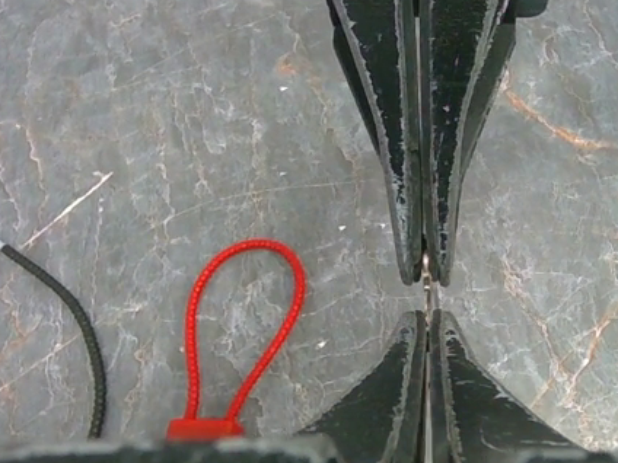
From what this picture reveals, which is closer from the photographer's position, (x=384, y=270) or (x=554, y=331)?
(x=554, y=331)

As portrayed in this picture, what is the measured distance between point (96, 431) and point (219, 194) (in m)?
0.149

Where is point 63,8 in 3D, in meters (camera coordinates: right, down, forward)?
(-0.184, -0.172, 0.534)

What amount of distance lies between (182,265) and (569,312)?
8.62 inches

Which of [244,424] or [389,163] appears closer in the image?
[389,163]

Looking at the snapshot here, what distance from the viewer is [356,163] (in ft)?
1.300

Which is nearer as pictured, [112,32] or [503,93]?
[503,93]

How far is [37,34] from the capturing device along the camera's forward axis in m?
0.522

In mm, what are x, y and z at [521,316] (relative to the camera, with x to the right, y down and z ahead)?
(112, 45, 319)

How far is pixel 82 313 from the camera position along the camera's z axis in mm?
375

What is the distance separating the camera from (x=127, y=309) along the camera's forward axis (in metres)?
0.375

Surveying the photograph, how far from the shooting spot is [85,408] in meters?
0.348

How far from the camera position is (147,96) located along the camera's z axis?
1.520ft

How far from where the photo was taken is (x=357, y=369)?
326 mm

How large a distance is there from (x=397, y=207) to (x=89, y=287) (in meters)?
0.289

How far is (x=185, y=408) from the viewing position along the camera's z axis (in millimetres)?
334

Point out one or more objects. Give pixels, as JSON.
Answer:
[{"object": "black cord", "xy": [83, 319]}]

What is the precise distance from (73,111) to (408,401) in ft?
1.401
